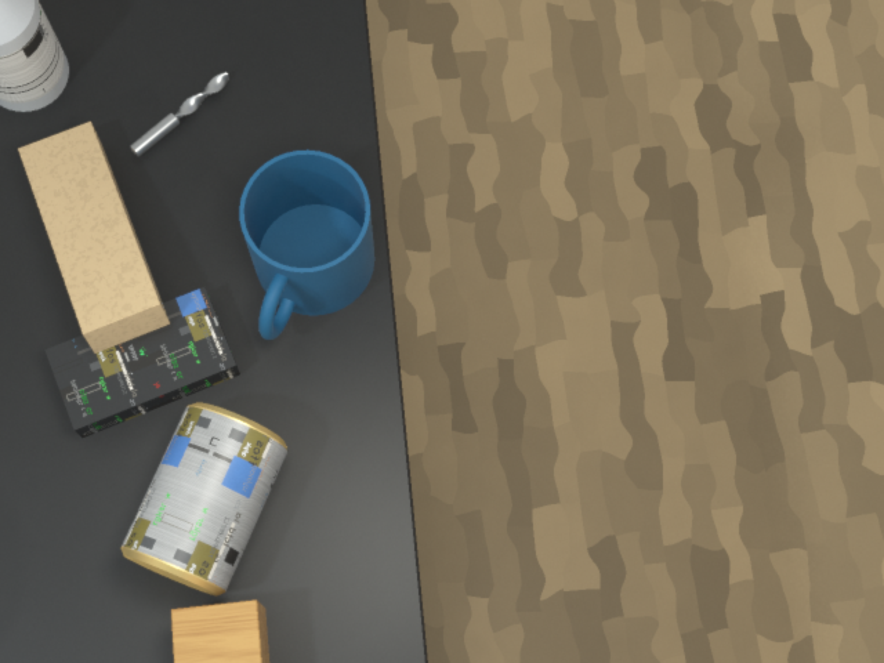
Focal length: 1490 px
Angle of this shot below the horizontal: 74°
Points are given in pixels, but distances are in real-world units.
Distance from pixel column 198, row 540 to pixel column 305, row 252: 0.236 meters
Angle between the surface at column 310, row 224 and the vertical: 90°
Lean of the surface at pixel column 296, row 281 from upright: 0°
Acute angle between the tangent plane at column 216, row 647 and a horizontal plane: 0°
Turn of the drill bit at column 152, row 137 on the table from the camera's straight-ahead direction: 45°
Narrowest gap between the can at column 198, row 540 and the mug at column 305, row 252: 0.059 meters
